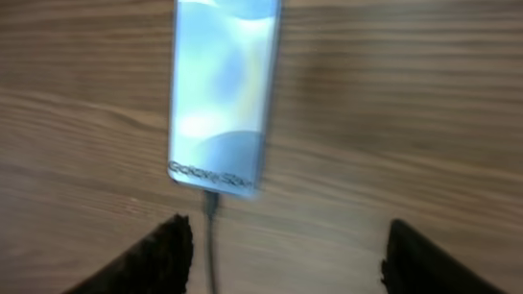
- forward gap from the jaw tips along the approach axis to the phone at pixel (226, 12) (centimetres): 15.3
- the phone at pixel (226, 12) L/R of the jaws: left
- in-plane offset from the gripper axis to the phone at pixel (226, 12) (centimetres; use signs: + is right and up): [-4.7, 5.0]
